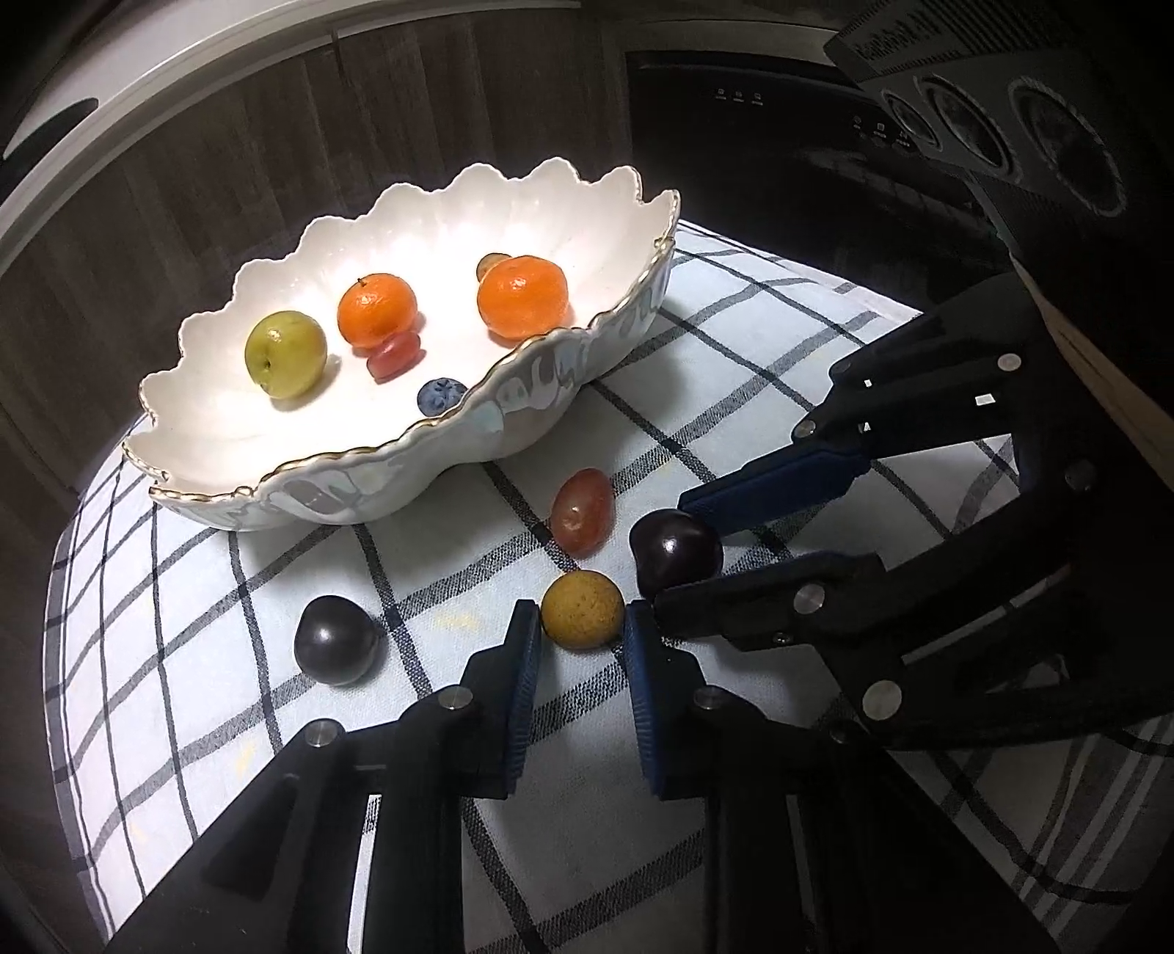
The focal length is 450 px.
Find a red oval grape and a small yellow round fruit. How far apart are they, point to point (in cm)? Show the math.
Red oval grape: pixel (582, 512), depth: about 14.1 cm
Small yellow round fruit: pixel (583, 610), depth: about 11.5 cm
Gap in the image plane: about 2.5 cm
Depth gap = 14.1 - 11.5 = 2.6 cm
Straight-line distance = sqrt(gap in the image plane^2 + depth gap^2) = sqrt(2.5^2 + 2.6^2) = 3.6 cm
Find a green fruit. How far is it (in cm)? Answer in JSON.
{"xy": [286, 354], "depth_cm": 18.4}
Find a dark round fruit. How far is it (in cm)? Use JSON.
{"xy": [337, 641], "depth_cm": 11.6}
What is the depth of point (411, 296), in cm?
21.7
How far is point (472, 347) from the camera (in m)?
0.213
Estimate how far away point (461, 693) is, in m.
0.080
